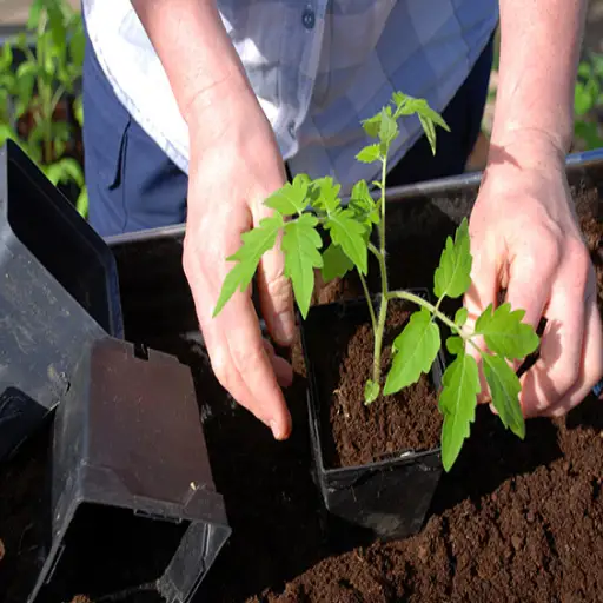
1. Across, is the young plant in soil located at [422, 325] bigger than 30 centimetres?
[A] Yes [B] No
[B] No
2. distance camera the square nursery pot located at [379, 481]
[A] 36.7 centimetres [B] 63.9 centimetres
[B] 63.9 centimetres
